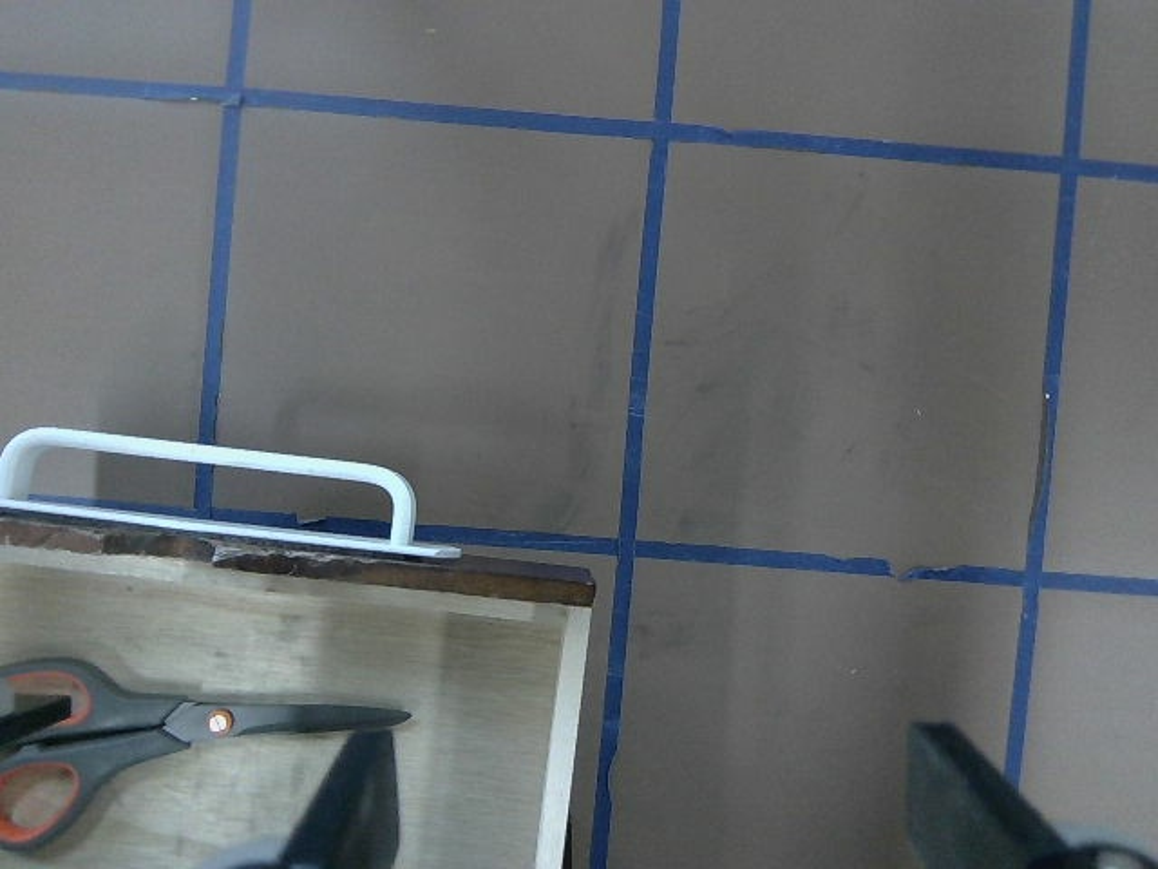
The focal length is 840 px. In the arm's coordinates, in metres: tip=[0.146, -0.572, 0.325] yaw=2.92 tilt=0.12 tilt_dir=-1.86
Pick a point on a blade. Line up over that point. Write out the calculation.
Blade: at (194, 723)
Spot straight below the gripper: (602, 547)
Gap right in the picture ≈ -0.180 m
Gap up in the picture ≈ -0.058 m
Picture right, in the arm's axes = (cos(yaw), sin(yaw)) = (cos(2.92), sin(2.92)) = (-0.976, 0.220)
Picture up, in the arm's axes = (-sin(yaw), cos(yaw)) = (-0.220, -0.976)
Move = gap right · picture right + gap up · picture up = -0.180 · (-0.976, 0.220) + (-0.058) · (-0.220, -0.976) = (0.188, 0.017) m
New position = tip + move = (0.146, -0.572) + (0.188, 0.017) = (0.334, -0.555) m
Length of the move = √(0.188² + 0.017²) = 0.189 m
Already lined up (within 0.02 m)? 0.189 ≥ 0.02, so no
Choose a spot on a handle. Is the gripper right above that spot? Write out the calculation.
Handle: at (29, 444)
Spot straight below the gripper: (602, 547)
Gap right in the picture ≈ -0.233 m
Gap up in the picture ≈ 0.063 m
Picture right, in the arm's axes = (cos(yaw), sin(yaw)) = (cos(2.92), sin(2.92)) = (-0.976, 0.220)
Picture up, in the arm's axes = (-sin(yaw), cos(yaw)) = (-0.220, -0.976)
Move = gap right · picture right + gap up · picture up = -0.233 · (-0.976, 0.220) + 0.063 · (-0.220, -0.976) = (0.214, -0.113) m
New position = tip + move = (0.146, -0.572) + (0.214, -0.113) = (0.360, -0.685) m
Length of the move = √(0.214² + (-0.113)²) = 0.242 m
Lined up (within 0.02 m)? 0.242 ≥ 0.02, so no
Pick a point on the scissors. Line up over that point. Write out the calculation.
Scissors: at (118, 728)
Spot straight below the gripper: (602, 547)
Gap right in the picture ≈ -0.212 m
Gap up in the picture ≈ -0.059 m
Picture right, in the arm's axes = (cos(yaw), sin(yaw)) = (cos(2.92), sin(2.92)) = (-0.976, 0.220)
Picture up, in the arm's axes = (-sin(yaw), cos(yaw)) = (-0.220, -0.976)
Move = gap right · picture right + gap up · picture up = -0.212 · (-0.976, 0.220) + (-0.059) · (-0.220, -0.976) = (0.220, 0.011) m
New position = tip + move = (0.146, -0.572) + (0.220, 0.011) = (0.366, -0.561) m
Length of the move = √(0.220² + 0.011²) = 0.220 m
Already lined up (within 0.02 m)? 0.220 ≥ 0.02, so no
